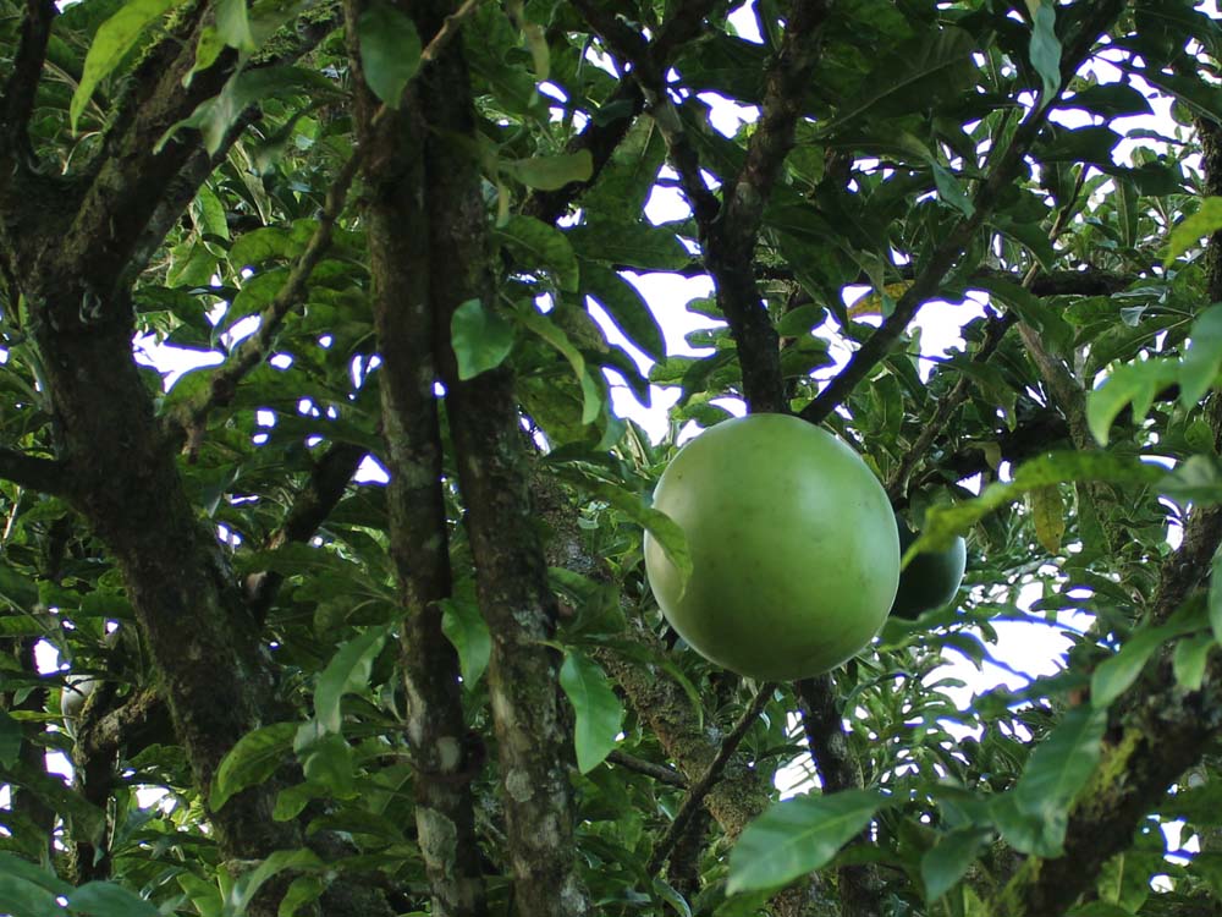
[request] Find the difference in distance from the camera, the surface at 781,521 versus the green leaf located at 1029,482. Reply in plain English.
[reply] The front-to-back separation from the green leaf located at 1029,482 back to the surface at 781,521 is 0.45 m.
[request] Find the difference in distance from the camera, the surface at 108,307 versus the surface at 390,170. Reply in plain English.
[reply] The front-to-back separation from the surface at 390,170 back to the surface at 108,307 is 0.23 m.
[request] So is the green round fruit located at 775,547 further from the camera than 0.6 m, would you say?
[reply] Yes.
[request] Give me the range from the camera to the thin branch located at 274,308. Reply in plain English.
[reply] Relative to the camera, the thin branch located at 274,308 sits at a depth of 1.35 m.
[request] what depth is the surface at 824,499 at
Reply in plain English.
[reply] In this image, the depth of the surface at 824,499 is roughly 1.52 m.
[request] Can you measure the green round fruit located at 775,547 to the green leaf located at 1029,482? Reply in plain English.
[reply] The direct distance between the green round fruit located at 775,547 and the green leaf located at 1029,482 works out to 0.46 m.
